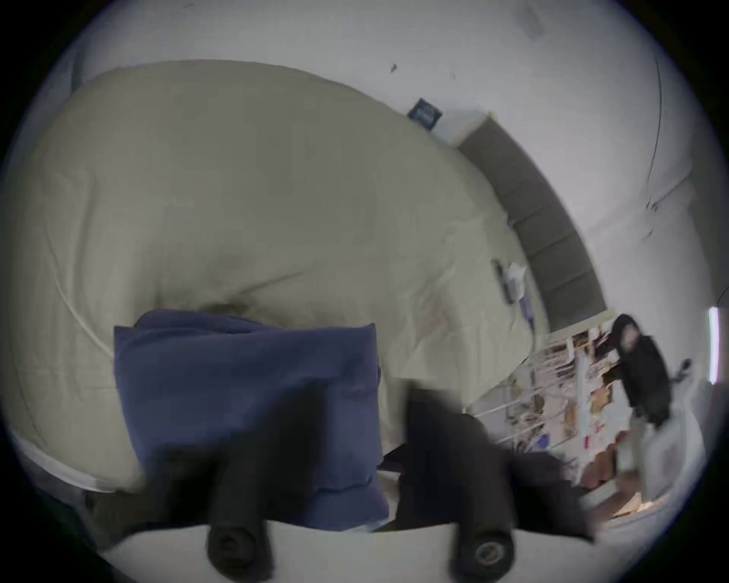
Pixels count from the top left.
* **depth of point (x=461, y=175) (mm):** 719
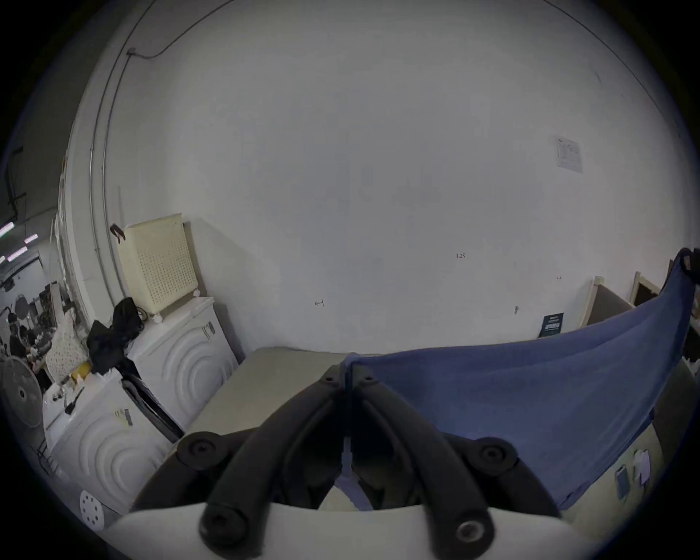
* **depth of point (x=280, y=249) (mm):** 905
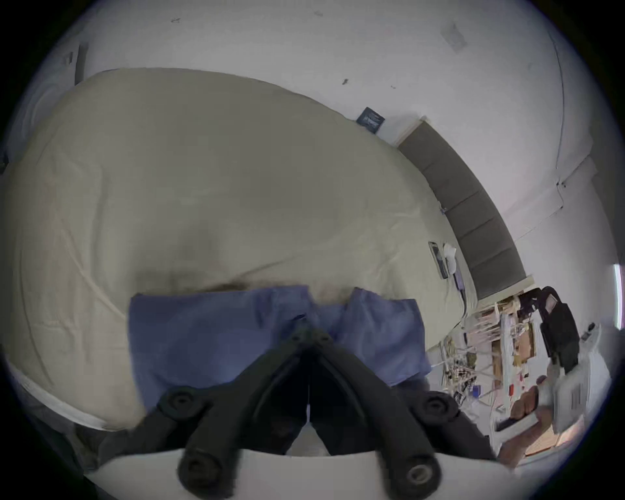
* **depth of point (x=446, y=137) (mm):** 1100
